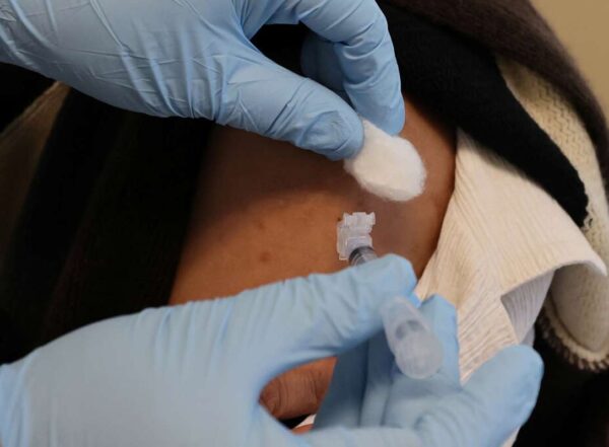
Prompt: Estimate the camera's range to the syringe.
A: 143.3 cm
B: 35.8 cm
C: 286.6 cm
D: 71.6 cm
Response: B: 35.8 cm

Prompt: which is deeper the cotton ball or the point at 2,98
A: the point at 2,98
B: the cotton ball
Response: A: the point at 2,98

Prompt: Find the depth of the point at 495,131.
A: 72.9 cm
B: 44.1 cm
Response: B: 44.1 cm

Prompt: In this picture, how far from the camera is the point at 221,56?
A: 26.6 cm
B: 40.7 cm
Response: B: 40.7 cm

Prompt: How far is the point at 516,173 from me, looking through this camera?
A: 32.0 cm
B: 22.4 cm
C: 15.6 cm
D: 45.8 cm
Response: D: 45.8 cm

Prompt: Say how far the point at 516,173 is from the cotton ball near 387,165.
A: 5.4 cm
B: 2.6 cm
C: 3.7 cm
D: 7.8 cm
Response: D: 7.8 cm

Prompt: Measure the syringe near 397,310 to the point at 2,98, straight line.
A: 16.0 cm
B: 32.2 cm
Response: B: 32.2 cm

